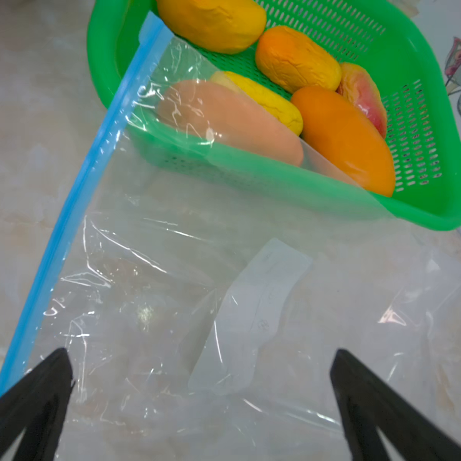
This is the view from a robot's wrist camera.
How far does the TCP still need to travel forward to reach the level of the mango seen at (291, 60)?
=> 282 mm.
How far does the TCP still need to travel forward to reach the level of the white label seen at (248, 317)?
=> 121 mm.
Tell me whether the white label seen at (248, 317) is left or right of the end effector.
=> Right.
What lateral and vertical jog brings the TCP onto the line toward the mango seen at (291, 60)?
=> Right: 97 mm and up: 110 mm.
